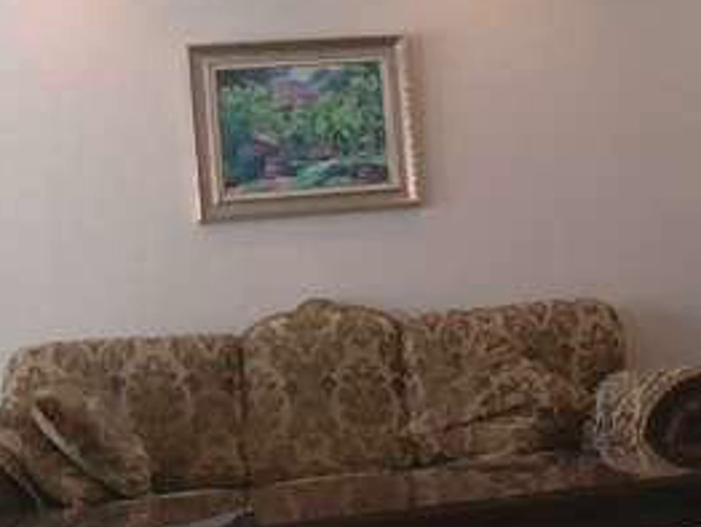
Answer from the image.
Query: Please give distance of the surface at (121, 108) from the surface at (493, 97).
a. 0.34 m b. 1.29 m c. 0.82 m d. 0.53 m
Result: b
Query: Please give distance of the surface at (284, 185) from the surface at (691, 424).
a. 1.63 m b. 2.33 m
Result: a
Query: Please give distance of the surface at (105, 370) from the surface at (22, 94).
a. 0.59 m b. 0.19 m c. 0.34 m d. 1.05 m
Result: d
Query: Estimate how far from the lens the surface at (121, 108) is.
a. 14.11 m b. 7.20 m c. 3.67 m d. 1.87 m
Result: c
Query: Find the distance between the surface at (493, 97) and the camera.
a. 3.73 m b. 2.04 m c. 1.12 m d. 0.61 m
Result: a
